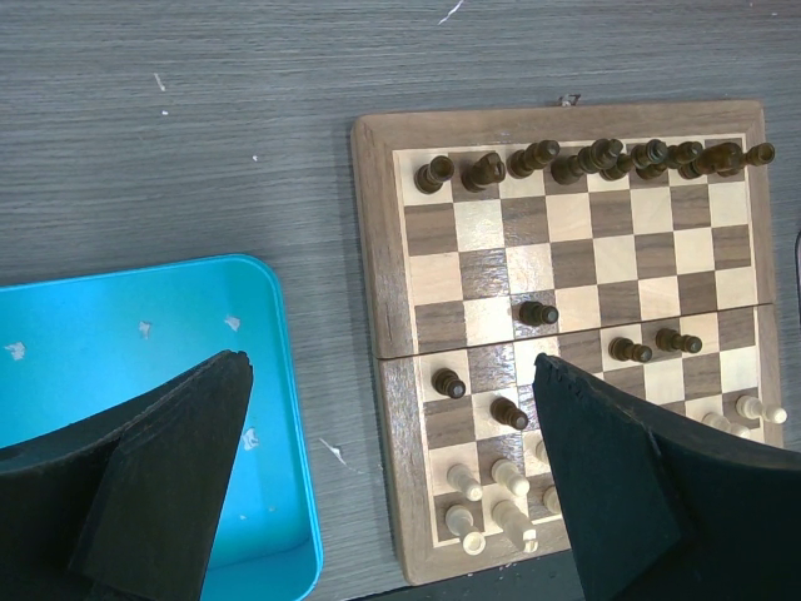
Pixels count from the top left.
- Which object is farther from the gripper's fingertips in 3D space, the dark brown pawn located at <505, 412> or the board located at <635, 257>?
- The board
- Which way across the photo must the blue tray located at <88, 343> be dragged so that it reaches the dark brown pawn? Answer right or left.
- Right
